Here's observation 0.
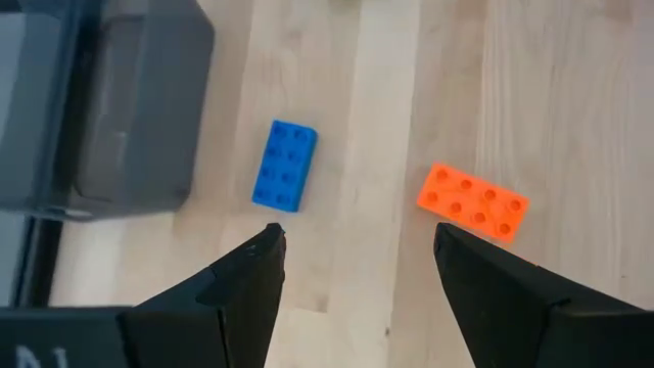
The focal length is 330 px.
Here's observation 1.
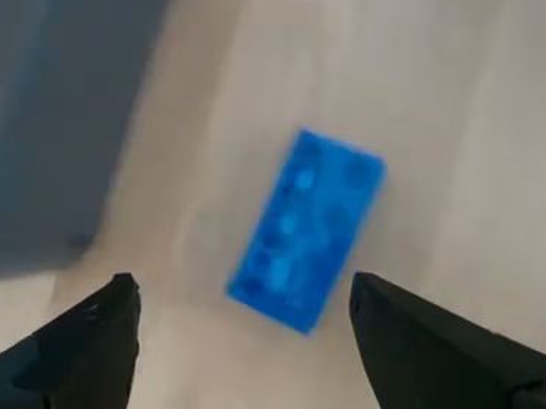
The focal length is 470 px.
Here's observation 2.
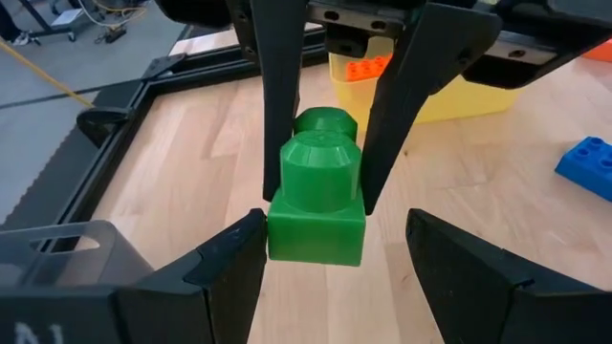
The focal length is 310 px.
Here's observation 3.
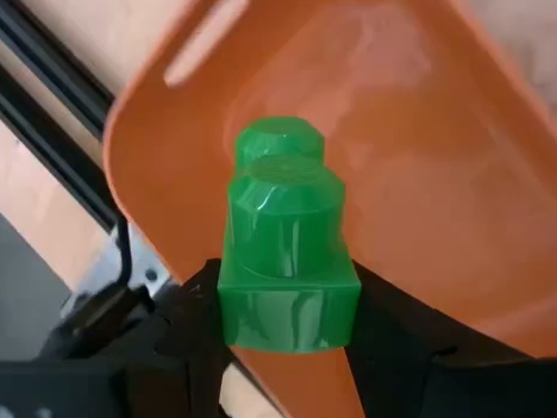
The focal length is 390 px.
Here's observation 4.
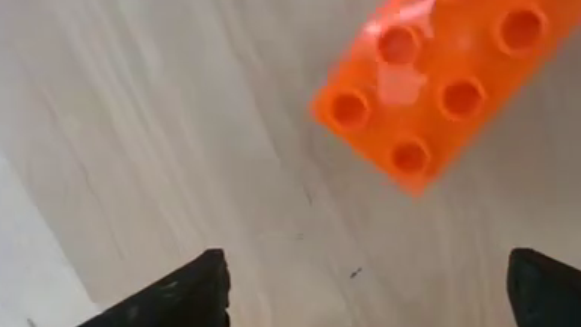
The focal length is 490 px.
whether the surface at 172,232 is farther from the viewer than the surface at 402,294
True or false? True
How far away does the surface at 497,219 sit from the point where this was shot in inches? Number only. 4.8
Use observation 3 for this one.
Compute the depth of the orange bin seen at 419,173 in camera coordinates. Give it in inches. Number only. 7.6
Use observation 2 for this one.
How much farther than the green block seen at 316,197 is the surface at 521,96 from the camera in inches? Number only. 8.6
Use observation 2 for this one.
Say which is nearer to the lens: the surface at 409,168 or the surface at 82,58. surface at 409,168
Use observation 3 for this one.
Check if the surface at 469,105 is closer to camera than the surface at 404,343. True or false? False
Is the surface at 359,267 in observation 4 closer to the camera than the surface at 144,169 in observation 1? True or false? True
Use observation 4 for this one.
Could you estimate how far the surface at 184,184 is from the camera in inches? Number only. 6.0
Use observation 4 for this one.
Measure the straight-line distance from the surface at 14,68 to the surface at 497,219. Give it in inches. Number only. 5.9
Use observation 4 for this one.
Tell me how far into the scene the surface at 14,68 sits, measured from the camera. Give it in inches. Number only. 6.3
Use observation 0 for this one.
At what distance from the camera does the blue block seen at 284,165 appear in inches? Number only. 9.4
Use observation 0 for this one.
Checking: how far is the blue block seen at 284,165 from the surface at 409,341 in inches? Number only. 6.0
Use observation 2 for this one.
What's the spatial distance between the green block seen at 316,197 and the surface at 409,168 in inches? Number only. 8.2
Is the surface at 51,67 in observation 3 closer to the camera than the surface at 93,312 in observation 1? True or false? False
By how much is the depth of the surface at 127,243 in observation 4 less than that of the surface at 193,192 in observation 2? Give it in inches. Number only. 5.9
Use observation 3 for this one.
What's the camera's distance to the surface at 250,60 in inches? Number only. 7.6
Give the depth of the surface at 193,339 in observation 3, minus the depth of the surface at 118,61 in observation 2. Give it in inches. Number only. -106.2
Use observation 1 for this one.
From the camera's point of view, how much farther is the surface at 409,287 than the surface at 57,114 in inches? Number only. 1.2
